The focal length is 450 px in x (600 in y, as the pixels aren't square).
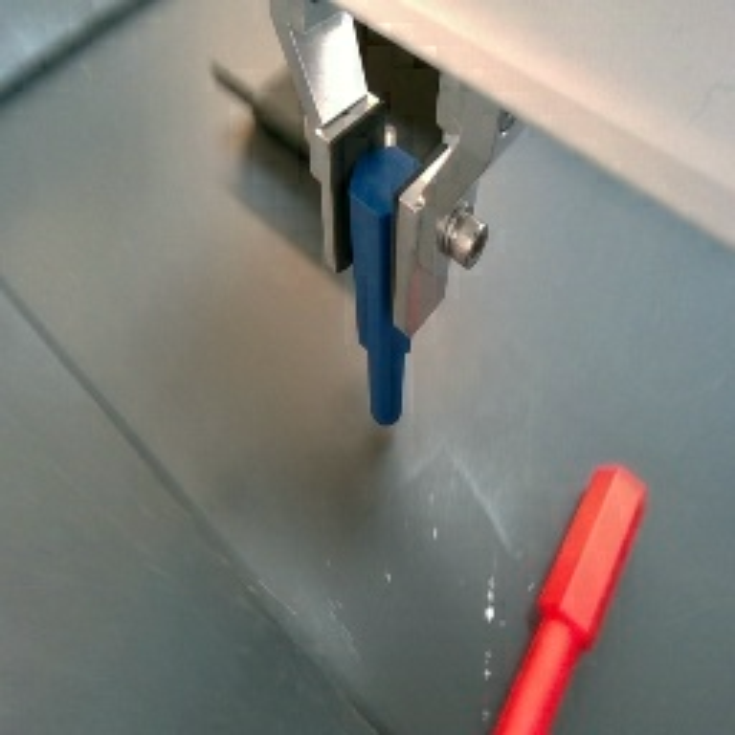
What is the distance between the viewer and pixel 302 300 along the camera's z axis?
9.93 inches

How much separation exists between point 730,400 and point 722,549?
6.3 centimetres

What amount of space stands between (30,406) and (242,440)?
0.093 m

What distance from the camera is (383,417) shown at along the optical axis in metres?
0.202

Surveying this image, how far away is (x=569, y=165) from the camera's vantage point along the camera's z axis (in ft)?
0.963

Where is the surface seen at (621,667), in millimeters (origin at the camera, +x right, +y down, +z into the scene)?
(107, 92, 181)

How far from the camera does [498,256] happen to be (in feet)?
0.865

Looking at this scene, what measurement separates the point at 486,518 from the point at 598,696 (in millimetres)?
66

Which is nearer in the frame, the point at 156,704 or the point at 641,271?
the point at 156,704

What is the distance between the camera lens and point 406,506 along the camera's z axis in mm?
207

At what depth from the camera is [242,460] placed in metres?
0.216

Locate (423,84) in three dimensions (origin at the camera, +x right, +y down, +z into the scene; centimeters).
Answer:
(4.0, -13.3, 27.9)

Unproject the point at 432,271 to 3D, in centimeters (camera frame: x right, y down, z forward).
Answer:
(2.0, -2.0, 12.6)

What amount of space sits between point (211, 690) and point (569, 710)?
0.137 metres

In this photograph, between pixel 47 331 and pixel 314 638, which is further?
pixel 47 331

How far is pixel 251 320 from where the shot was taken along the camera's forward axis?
24.7cm

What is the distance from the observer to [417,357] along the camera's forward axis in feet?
0.779

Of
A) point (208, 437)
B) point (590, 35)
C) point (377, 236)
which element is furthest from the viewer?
point (208, 437)

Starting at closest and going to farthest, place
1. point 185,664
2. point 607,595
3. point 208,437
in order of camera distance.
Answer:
point 185,664 < point 607,595 < point 208,437

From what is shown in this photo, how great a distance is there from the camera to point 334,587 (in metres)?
0.193

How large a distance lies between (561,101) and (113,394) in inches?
9.04

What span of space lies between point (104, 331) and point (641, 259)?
0.309 metres
